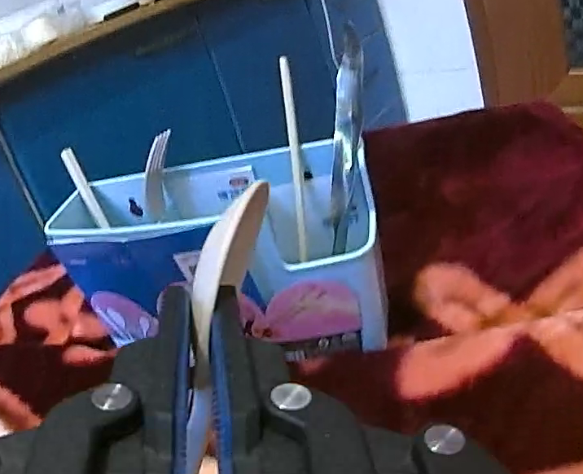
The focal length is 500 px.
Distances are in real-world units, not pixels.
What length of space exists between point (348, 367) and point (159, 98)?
30.02 inches

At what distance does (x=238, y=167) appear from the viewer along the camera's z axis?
0.296m

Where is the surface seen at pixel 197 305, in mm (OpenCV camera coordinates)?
(-22, 17, 117)

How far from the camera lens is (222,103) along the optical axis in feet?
3.371

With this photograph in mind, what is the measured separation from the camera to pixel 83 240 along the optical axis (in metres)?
0.261

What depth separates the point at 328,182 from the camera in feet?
0.947

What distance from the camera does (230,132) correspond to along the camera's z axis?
105.8 centimetres

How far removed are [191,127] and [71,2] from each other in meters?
0.554

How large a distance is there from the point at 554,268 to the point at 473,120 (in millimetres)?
255

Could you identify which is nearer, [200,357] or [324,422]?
[324,422]

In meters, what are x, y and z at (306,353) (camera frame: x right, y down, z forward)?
(0.010, 0.069, 0.291)

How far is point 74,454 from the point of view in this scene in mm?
65

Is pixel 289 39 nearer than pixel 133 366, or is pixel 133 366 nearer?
pixel 133 366

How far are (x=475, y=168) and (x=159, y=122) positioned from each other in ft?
2.166

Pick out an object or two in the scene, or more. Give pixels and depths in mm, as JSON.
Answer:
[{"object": "white spoon", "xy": [234, 236], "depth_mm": 132}, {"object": "chopstick", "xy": [295, 163], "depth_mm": 282}, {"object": "red floral blanket", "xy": [519, 309], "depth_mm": 293}, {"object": "white fork", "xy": [155, 171], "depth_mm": 289}]

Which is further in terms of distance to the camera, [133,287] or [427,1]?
[427,1]

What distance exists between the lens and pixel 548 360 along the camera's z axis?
232mm

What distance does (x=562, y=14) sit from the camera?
116.3 centimetres
